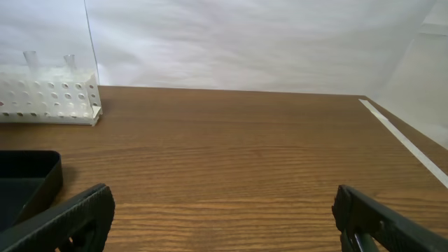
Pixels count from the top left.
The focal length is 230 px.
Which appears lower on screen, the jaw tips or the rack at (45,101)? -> the jaw tips
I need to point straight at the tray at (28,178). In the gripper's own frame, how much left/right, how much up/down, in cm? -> left: 27.1 centimetres, down: 13.6 centimetres
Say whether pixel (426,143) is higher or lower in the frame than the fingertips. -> higher
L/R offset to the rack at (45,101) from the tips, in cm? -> left: 32.3 centimetres
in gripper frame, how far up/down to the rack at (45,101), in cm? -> down: 7.8 centimetres
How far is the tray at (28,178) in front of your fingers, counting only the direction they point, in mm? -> 164 millimetres
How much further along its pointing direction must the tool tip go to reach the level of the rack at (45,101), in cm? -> 30.2 centimetres
